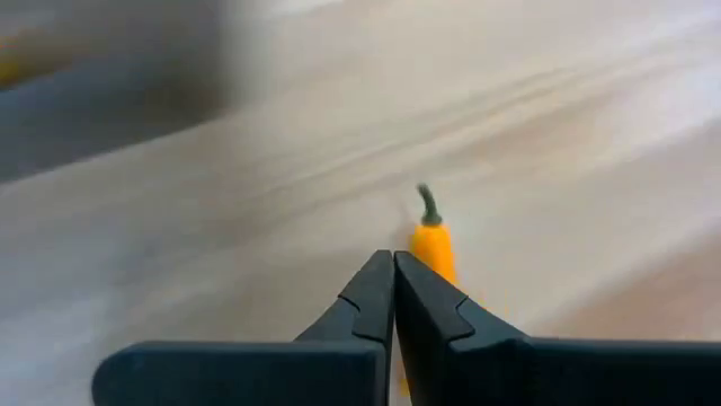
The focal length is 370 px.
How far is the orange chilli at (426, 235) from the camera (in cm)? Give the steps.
Physical span ≈ 1.3 cm
Endpoints: (410, 239), (448, 232)
Span in the image = sqrt((448 - 410)^2 + (239 - 232)^2) = 39 px
Depth = focal length * physical span / span in the image = 370 * 1.3 / 39 = 12.3 cm
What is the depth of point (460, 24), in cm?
13.6
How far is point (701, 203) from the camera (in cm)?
15.4
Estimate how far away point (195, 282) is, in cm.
11.0
